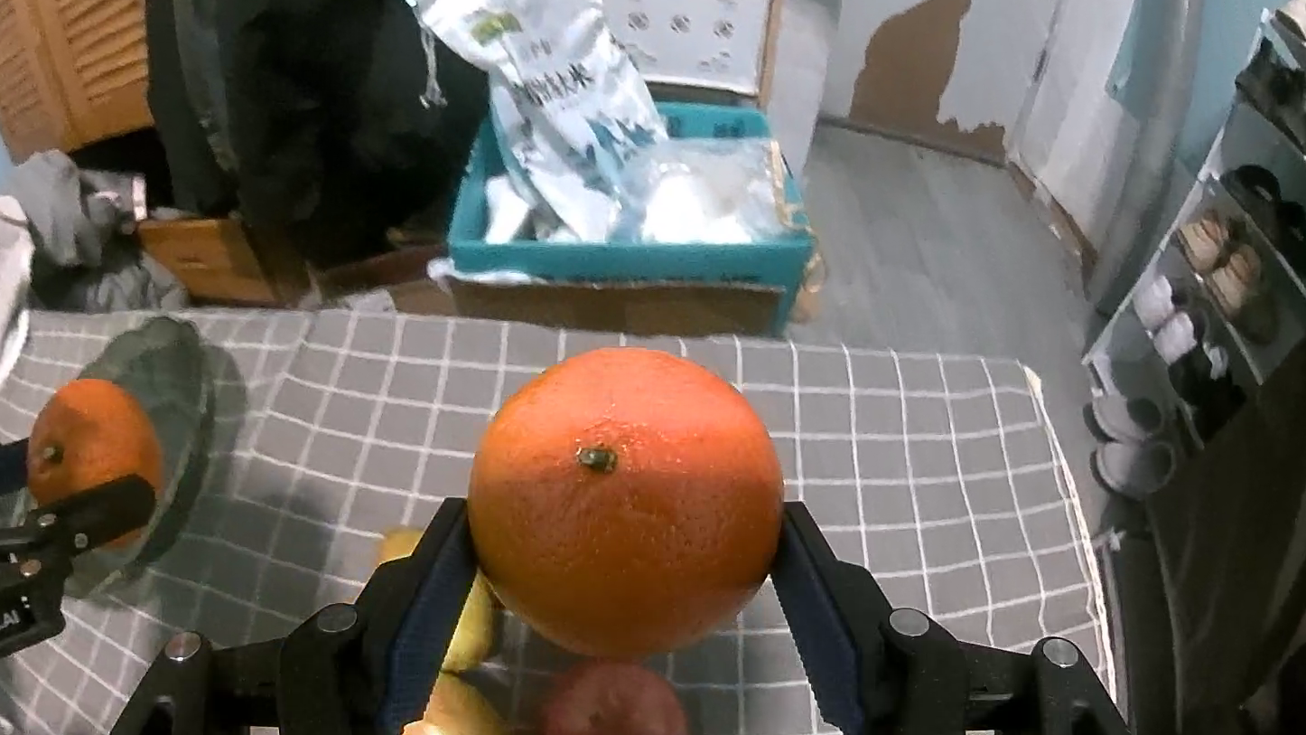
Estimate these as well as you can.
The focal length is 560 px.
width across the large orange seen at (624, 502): 5.8 cm
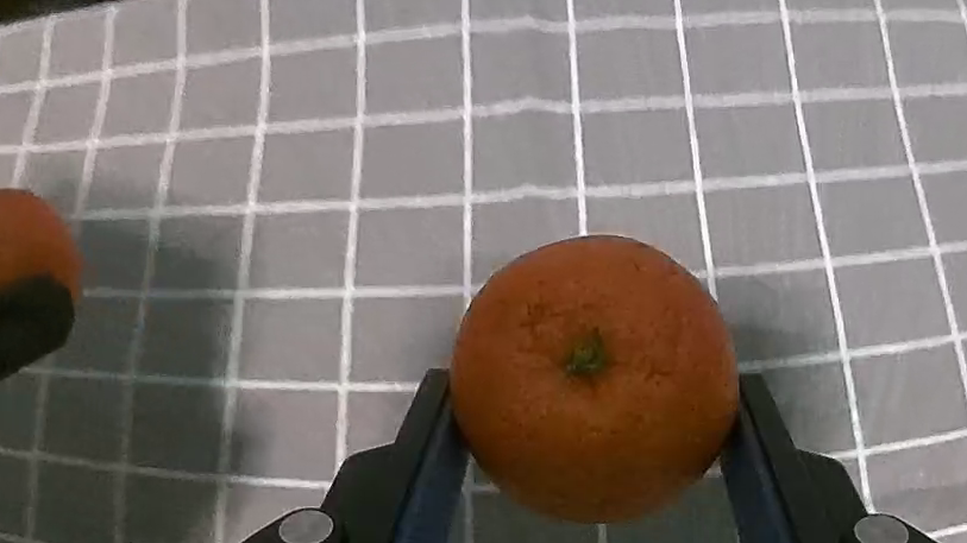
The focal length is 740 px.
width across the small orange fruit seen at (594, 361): 3.9 cm
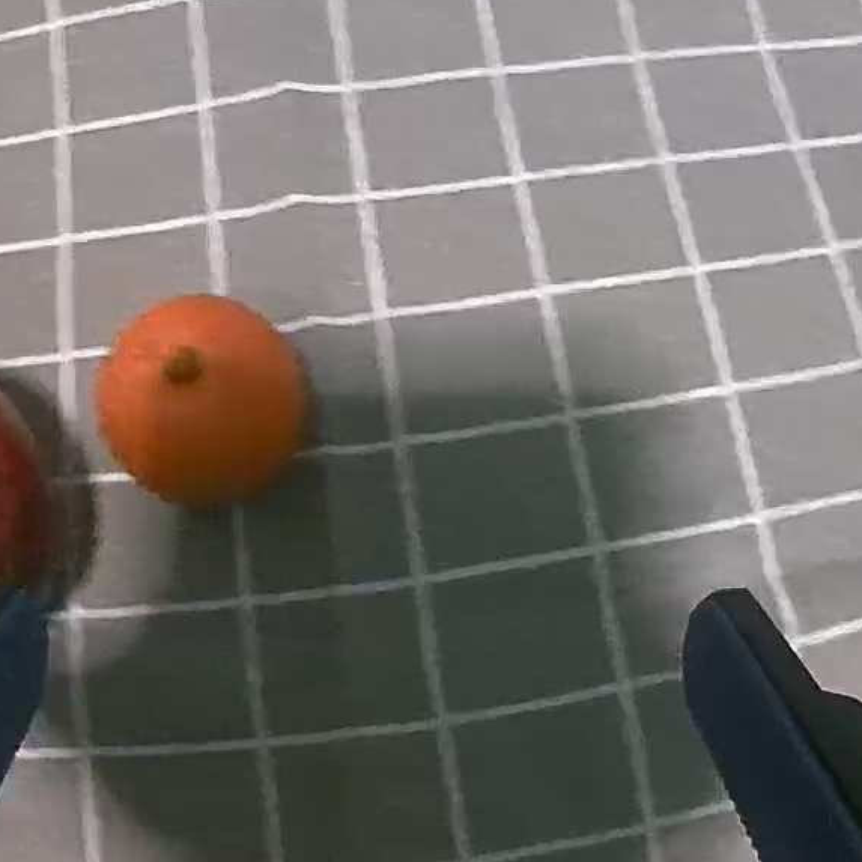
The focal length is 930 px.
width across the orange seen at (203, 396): 4.3 cm
